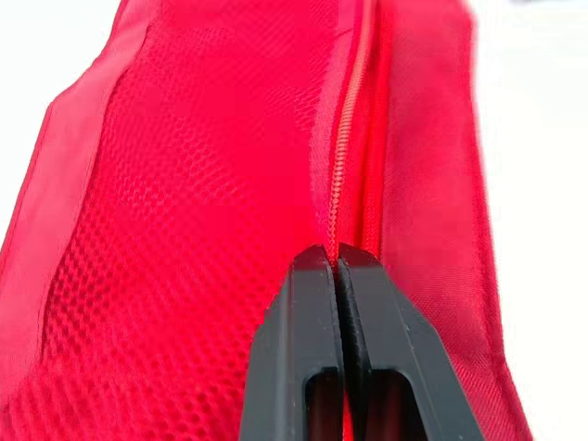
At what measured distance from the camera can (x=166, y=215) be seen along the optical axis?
0.122 metres

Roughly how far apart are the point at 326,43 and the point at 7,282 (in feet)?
0.501

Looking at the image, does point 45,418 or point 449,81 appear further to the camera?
point 449,81

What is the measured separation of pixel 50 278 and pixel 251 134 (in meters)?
0.084

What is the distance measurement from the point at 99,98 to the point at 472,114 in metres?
0.158

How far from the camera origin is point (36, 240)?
0.140 meters

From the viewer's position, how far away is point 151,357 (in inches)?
3.93

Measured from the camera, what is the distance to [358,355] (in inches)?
2.37

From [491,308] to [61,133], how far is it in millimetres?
186

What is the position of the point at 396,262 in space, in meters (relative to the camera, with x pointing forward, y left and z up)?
(0.118, -0.033, -0.014)

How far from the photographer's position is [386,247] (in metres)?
0.119

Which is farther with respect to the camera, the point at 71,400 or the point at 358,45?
the point at 358,45

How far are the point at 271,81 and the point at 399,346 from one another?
0.112 m

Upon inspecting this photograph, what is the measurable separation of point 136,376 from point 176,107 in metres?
0.097

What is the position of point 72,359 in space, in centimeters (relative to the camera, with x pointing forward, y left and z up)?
(10.5, 6.4, -4.0)

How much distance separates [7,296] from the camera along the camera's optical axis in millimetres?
132

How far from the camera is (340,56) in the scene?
134 mm

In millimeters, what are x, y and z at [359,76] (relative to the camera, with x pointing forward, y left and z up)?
(127, -23, 50)

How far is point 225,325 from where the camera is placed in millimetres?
101

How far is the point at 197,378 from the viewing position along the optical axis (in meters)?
0.095
